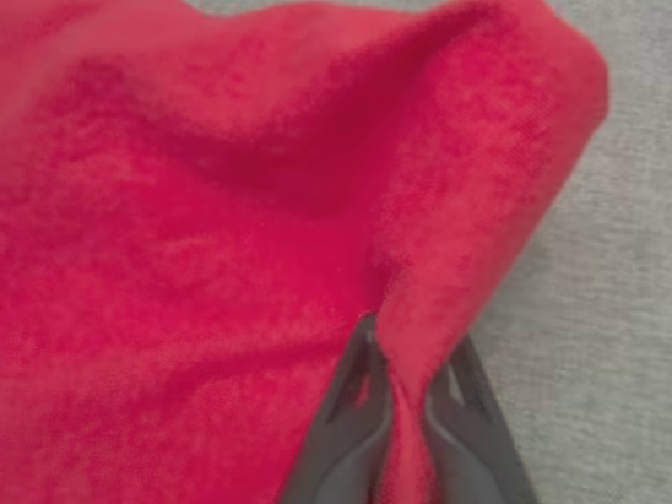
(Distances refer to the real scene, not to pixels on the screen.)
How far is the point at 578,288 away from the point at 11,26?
0.156m

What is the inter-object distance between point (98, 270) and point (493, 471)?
0.090 m

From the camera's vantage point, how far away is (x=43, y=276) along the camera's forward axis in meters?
0.126

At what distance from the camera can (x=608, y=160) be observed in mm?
142

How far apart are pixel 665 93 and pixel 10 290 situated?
0.160 meters

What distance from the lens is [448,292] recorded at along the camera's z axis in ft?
0.287

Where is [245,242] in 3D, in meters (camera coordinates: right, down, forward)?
(-0.018, -0.002, 0.121)

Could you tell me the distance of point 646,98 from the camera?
0.151 metres

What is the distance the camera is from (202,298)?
0.120m

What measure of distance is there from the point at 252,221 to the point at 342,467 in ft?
0.203

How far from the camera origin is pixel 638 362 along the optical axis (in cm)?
11.4

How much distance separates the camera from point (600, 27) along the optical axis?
16.9cm

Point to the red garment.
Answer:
(103, 248)

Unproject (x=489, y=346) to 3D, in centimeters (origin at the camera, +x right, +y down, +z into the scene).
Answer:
(3.2, 1.9, 12.2)

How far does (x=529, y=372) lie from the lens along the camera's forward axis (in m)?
0.118
